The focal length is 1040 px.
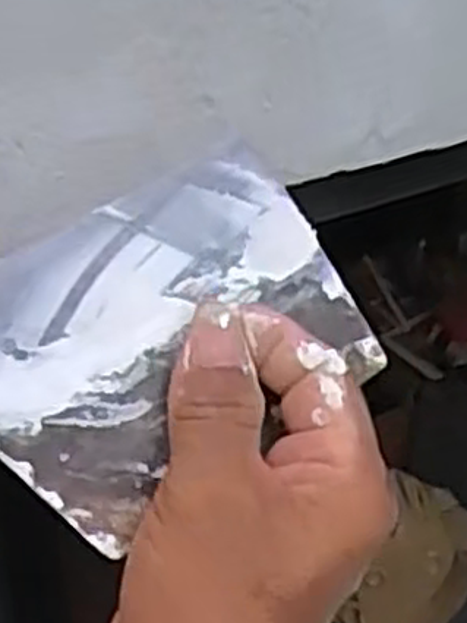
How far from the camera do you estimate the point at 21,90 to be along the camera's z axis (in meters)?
0.542

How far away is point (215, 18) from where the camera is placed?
0.563 metres

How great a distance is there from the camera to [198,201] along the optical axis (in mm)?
338

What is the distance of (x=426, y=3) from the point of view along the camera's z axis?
2.217 ft

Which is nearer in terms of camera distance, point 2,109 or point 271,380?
point 271,380

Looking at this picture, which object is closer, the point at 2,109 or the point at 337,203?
the point at 2,109

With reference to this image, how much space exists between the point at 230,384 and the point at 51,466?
5.5 cm

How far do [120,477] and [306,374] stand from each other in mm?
61

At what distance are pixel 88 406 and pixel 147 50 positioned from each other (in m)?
0.312

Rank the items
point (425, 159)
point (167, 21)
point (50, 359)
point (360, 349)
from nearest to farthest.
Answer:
point (50, 359), point (360, 349), point (167, 21), point (425, 159)

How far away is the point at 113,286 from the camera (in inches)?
12.40

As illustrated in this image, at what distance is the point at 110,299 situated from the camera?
1.025 feet

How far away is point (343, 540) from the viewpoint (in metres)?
0.271

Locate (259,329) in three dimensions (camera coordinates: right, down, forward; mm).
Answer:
(8, 5, 307)

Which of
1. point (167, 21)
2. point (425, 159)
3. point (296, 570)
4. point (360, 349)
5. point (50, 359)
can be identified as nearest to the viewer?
point (296, 570)

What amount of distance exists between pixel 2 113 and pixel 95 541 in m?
0.331

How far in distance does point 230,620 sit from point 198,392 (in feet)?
0.220

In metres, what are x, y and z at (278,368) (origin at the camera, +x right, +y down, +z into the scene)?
(0.013, 0.017, 0.306)

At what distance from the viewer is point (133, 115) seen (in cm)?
61.8

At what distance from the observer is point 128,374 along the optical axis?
0.998ft

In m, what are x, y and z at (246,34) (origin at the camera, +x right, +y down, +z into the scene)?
(0.006, -0.149, 0.596)

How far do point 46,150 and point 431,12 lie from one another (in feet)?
0.847

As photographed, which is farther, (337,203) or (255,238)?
(337,203)
